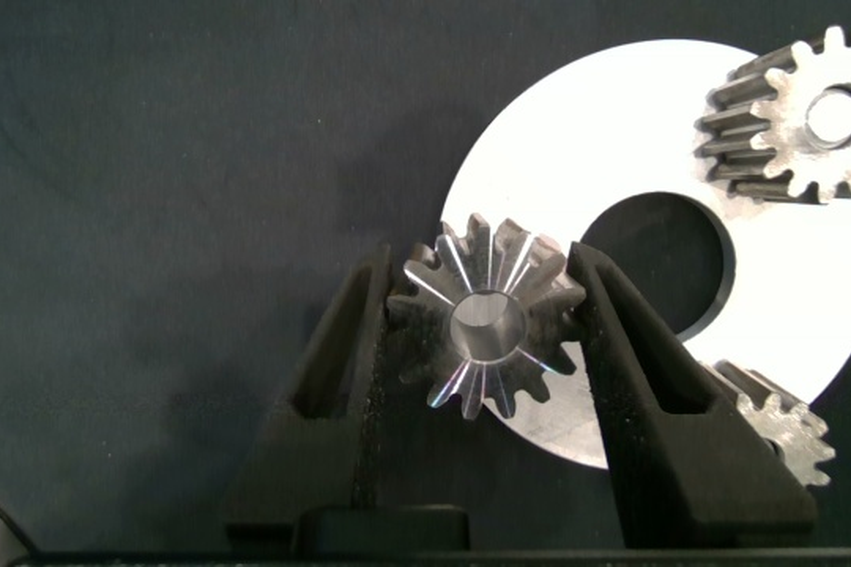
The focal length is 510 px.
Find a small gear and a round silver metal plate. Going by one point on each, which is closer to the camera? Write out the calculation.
Small gear: at (807, 125), depth ≈ 12.3 cm
Round silver metal plate: at (590, 144), depth ≈ 15.4 cm
Compare the depths: 12.3 < 15.4
Closer: small gear
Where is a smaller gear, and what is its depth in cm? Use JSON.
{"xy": [779, 416], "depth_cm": 13.7}
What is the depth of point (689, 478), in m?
0.067
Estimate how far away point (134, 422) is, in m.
0.192
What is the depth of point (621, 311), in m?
0.099
